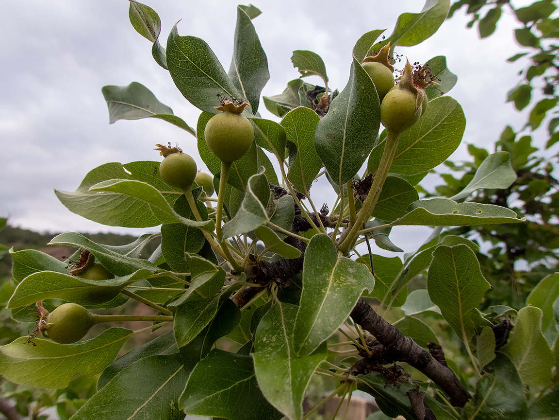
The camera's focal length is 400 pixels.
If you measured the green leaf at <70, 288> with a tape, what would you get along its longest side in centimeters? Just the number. 5.5
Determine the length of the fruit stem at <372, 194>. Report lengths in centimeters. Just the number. 6.3
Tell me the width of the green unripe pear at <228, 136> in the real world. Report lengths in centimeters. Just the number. 2.1
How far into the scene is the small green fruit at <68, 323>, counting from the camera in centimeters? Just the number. 17.9
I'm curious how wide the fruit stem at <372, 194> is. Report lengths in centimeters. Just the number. 0.5
